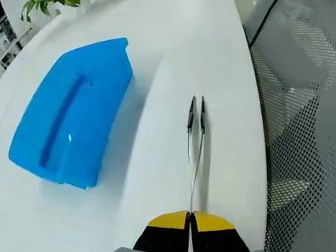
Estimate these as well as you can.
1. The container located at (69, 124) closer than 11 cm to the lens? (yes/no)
No
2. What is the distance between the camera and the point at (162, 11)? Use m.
0.330
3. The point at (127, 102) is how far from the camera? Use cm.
19.2
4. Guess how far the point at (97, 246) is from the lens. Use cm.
11.6
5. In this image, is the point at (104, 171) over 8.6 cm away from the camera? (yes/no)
Yes
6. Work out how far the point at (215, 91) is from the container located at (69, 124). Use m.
0.186
